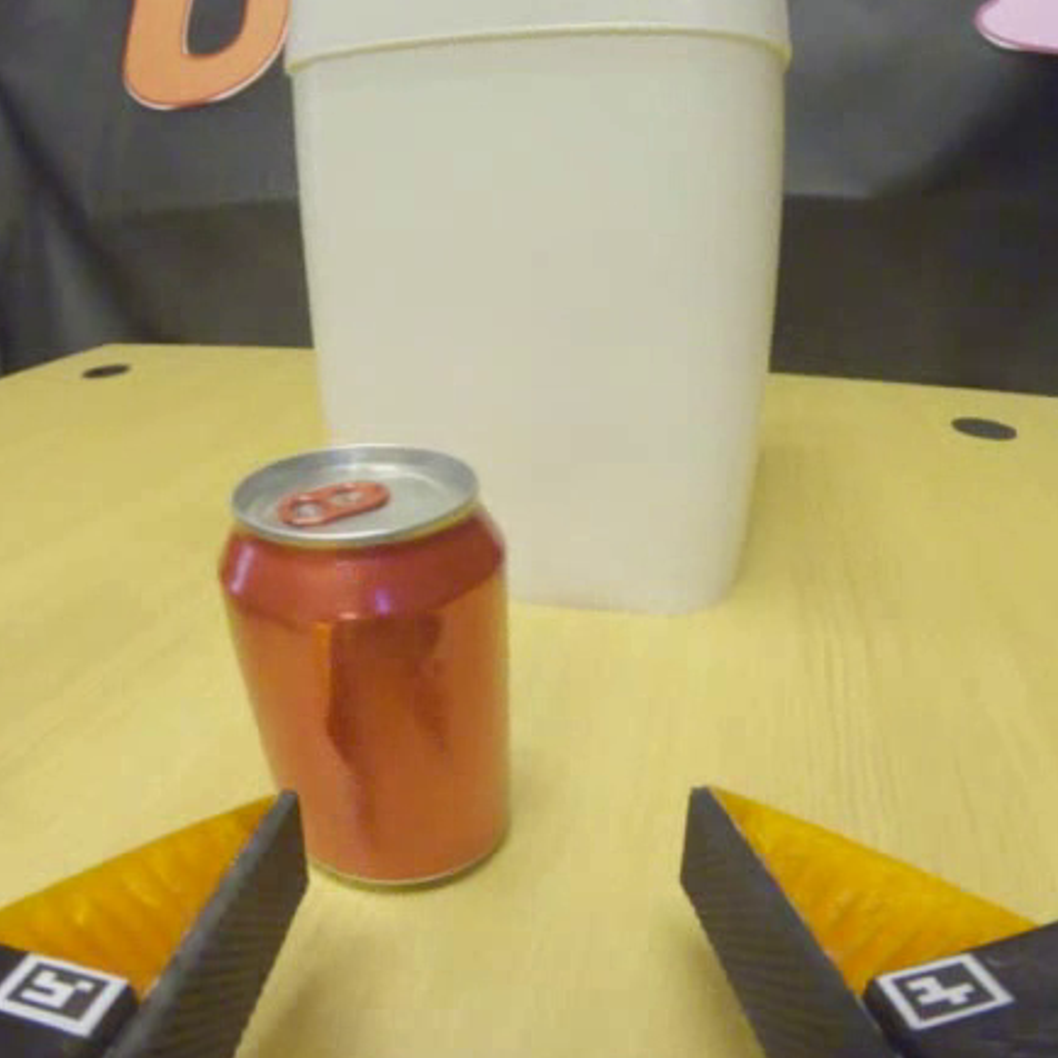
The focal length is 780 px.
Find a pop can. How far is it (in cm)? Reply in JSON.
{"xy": [366, 544], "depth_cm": 15.3}
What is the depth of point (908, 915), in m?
0.089
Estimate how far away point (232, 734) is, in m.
0.238
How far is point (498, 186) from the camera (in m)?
0.267
